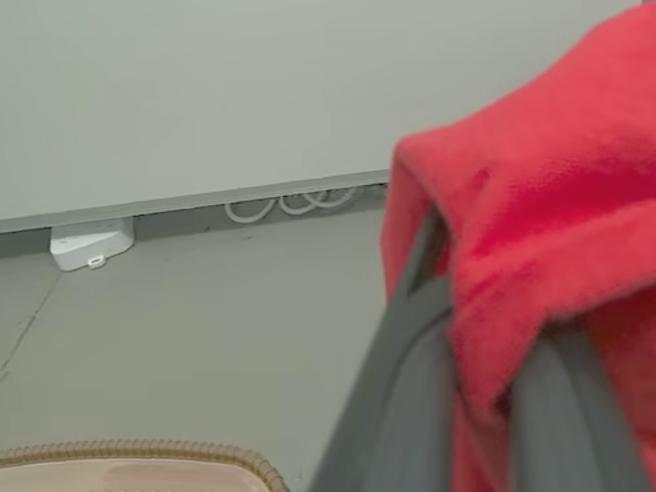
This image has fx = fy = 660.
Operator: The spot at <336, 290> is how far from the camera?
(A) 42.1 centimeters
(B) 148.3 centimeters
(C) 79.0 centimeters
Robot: (C)
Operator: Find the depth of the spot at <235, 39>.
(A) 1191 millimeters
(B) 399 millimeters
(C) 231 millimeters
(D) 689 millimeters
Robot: (D)
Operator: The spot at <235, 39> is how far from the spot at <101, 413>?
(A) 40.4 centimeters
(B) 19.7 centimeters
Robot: (A)
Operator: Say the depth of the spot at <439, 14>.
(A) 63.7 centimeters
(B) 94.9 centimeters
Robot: (A)
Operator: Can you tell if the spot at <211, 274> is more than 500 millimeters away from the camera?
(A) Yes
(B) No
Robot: (A)
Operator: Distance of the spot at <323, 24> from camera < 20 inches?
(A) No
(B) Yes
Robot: (A)
